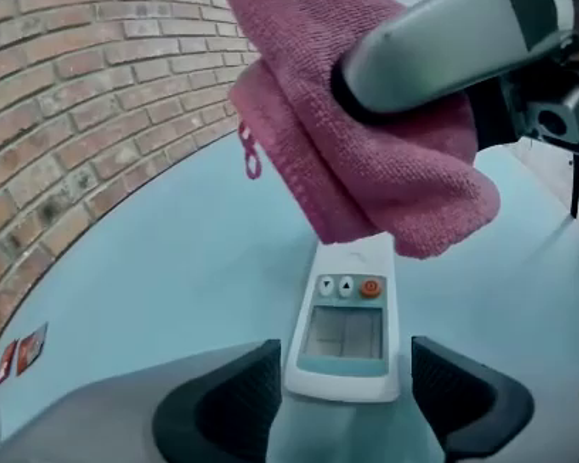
So how far away from us is the spot at pixel column 368, row 166 in this picture? No need to be exact. Spell it out. Seven centimetres.
How long would a straight line from the spot at pixel column 260, row 127 to the spot at pixel column 199, row 93 be? No need to be exact. Spell it out. Seventy centimetres.
How far is it from the spot at pixel column 270, row 253 over to the spot at pixel column 490, row 287? No need to be exact. Spell it out. Eighteen centimetres.
How much distance lies between the spot at pixel column 368, row 166 and the spot at pixel column 234, row 203, point to point? No need to be exact. Spell it out. Twenty-four centimetres.
Which one is deeper in the image, the spot at pixel column 490, row 287 or the spot at pixel column 234, row 203? The spot at pixel column 234, row 203.
In this image, which is closer: the spot at pixel column 346, row 127 or the spot at pixel column 199, row 93? The spot at pixel column 346, row 127.
Could you estimate how far the spot at pixel column 270, row 253 is from the camera? No need to be exact. Spell it out. Twenty centimetres.
Compute the depth of the spot at pixel column 260, row 127 in camera coordinates. No need to be exact. Spell it out. Eight centimetres.
